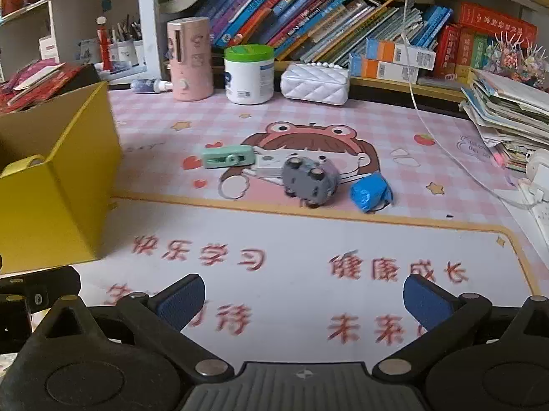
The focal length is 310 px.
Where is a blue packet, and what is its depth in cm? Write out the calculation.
Pixel: (370, 192)
Endpoints: (353, 201), (387, 185)
Size in pixels = sqrt((387 - 353)^2 + (201 - 185)^2) = 38 px
Physical size ≈ 4.3 cm
Depth = focal length * physical size / size in pixels = 310 * 4.3 / 38 = 35.1 cm
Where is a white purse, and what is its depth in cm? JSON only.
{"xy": [321, 82], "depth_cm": 52.5}
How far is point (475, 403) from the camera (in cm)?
4.1
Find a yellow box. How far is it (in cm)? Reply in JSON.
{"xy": [41, 214], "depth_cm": 20.5}
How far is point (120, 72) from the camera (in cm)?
72.3
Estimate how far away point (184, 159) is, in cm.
40.3
